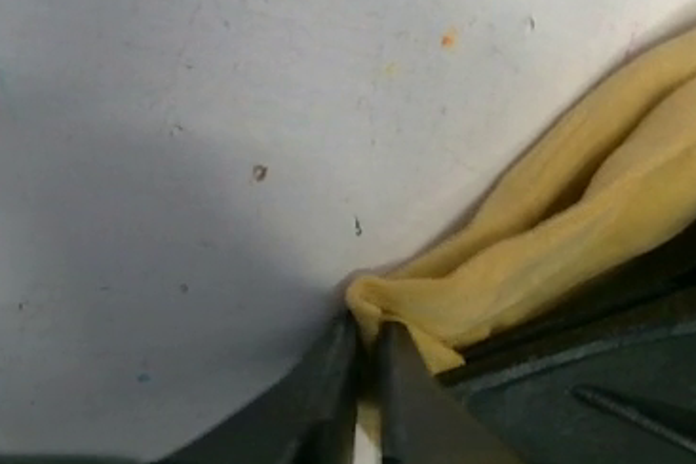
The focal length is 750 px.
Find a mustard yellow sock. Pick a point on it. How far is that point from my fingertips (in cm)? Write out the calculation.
Where the fingertips would meet: at (368, 335), depth ~ 14.9 cm
Mustard yellow sock: at (674, 126), depth ~ 16.5 cm
Ahead = object depth - fingertip depth = 16.5 - 14.9 = 1.6 cm
Right of the fingertips ~ 6.7 cm
Down from the fingertips ~ -4.4 cm
Total distance = sqrt(ahead**2 + right**2 + down**2) = sqrt(1.6**2 + 6.7**2 + (-4.4)**2) = 8.2 cm
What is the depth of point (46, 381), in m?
0.116
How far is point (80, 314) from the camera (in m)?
0.115
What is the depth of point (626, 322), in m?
0.155
